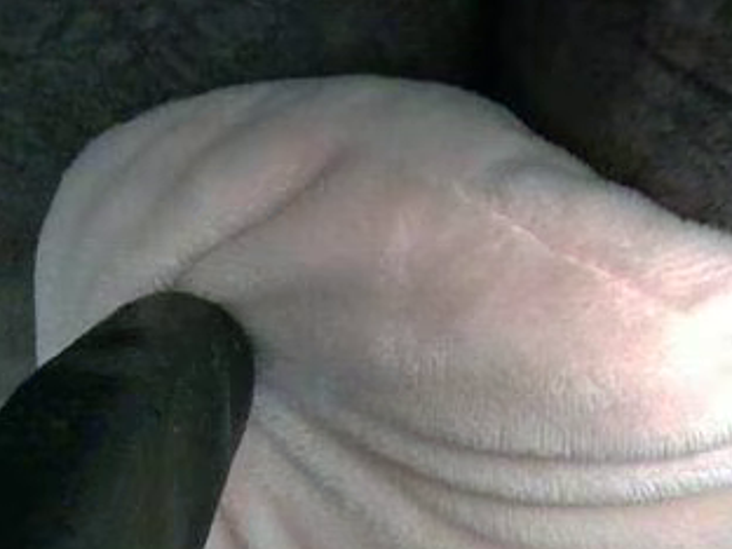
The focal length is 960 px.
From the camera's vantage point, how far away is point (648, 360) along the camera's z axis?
3.10 inches

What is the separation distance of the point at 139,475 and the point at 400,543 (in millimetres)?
36

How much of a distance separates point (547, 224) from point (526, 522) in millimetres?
31

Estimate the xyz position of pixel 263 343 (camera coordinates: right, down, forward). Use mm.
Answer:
(-10, 7, 100)

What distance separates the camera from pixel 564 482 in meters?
0.087

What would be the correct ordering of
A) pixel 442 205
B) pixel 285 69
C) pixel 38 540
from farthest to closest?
pixel 285 69
pixel 442 205
pixel 38 540

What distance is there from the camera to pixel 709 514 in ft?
0.291

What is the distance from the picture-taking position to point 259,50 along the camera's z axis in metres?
0.103

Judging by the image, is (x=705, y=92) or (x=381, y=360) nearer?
(x=705, y=92)

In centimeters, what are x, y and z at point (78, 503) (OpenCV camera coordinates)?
(-1.9, 1.5, 6.6)

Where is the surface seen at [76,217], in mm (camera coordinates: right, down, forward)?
(-34, -7, 117)

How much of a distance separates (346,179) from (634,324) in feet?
0.100

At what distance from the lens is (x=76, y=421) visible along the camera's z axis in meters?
0.072

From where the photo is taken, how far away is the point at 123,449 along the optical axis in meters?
0.072

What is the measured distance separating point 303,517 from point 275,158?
0.040 meters

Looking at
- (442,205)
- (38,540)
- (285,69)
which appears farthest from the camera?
(285,69)

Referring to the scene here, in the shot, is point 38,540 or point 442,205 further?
point 442,205

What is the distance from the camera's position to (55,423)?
72 mm

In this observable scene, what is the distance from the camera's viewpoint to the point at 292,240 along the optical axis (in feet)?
0.308

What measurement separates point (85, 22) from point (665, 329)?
6.7cm

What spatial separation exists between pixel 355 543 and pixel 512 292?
1.51 inches

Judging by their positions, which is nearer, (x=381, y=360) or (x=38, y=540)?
(x=38, y=540)

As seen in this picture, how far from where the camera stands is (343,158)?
9.2 centimetres
